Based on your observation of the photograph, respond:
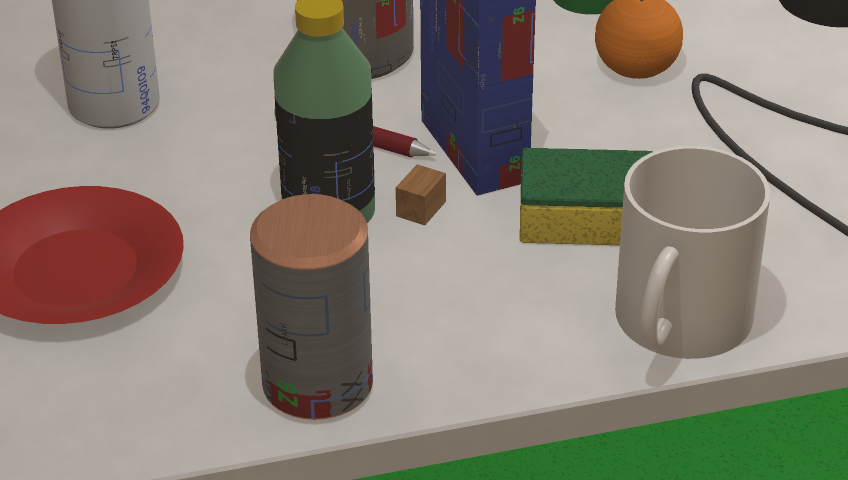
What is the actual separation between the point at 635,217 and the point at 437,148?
247 mm

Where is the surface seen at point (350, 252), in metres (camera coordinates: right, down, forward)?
(-0.040, 0.007, 1.030)

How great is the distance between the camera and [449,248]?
1.223 m

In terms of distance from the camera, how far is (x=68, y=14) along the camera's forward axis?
127.6 cm

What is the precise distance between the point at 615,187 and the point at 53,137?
40.5cm

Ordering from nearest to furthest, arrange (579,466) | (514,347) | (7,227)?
(514,347)
(7,227)
(579,466)

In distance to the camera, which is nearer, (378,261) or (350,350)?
(350,350)

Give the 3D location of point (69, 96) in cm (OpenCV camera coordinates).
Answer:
(-25.2, -10.2, 132.9)

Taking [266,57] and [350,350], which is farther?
[266,57]

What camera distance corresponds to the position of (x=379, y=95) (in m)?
1.364

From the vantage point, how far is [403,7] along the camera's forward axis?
1.356 m

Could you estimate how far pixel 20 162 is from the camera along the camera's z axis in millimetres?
1302

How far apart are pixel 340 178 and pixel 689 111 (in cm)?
28.6

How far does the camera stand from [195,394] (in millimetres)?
1115

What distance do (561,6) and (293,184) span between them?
341 mm

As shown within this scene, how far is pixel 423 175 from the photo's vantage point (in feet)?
4.087

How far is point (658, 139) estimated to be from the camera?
131.8cm

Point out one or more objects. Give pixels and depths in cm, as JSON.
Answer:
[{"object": "can", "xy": [313, 305], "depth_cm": 103.8}, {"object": "sponge", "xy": [573, 195], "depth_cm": 120.4}]
